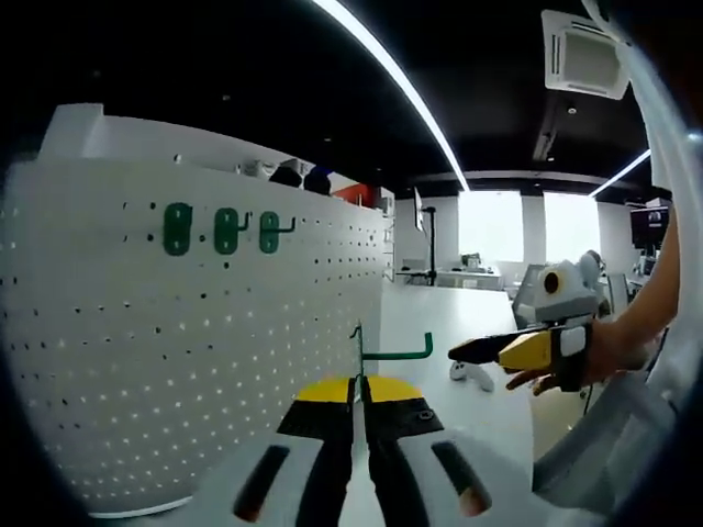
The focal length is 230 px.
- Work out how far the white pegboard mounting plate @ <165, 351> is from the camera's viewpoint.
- ~5.6 in
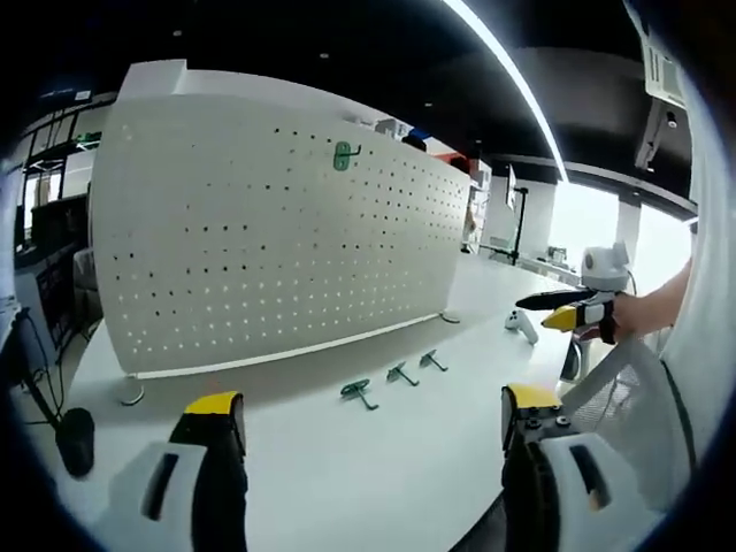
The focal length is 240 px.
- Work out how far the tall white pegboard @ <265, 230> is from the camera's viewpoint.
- ~11.4 in
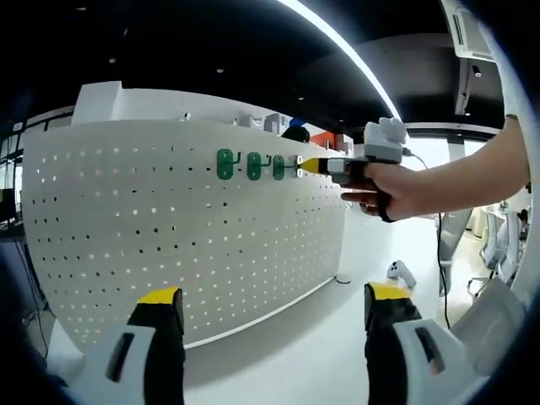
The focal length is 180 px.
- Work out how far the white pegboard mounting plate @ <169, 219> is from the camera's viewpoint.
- ~8.1 in
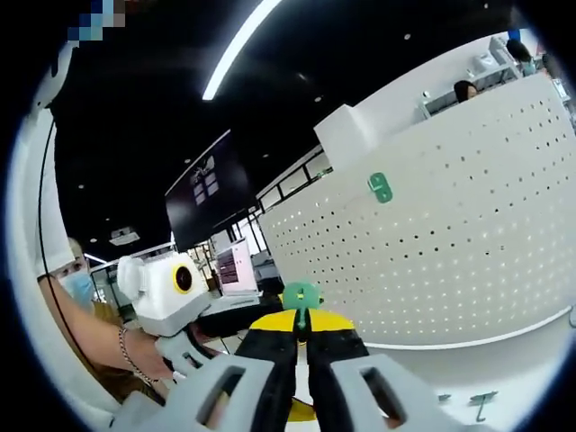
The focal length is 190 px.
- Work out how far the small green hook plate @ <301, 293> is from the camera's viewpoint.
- ~4.9 in
